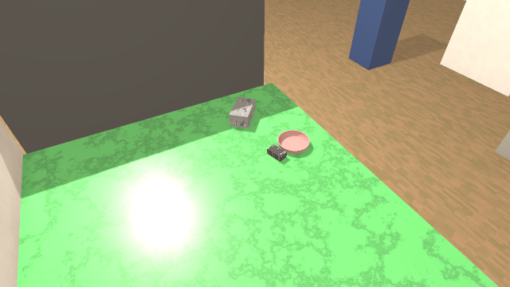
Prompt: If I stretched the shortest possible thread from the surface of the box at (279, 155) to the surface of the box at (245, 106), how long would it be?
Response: 143 mm

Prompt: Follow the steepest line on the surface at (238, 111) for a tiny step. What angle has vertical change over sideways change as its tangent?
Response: 1°

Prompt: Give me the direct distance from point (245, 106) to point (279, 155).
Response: 261 mm

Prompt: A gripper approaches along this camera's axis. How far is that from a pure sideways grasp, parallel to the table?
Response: 42°

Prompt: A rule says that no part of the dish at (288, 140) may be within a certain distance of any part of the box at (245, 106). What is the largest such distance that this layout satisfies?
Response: 128 mm

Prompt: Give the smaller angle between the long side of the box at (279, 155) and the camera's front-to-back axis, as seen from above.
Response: 45°

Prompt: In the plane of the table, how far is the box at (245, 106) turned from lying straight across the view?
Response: 77°

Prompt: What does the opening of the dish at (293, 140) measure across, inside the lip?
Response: 105 mm

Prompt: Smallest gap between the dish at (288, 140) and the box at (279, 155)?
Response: 9 mm

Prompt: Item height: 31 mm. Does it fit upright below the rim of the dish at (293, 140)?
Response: no

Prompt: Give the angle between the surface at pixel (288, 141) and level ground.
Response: 1°

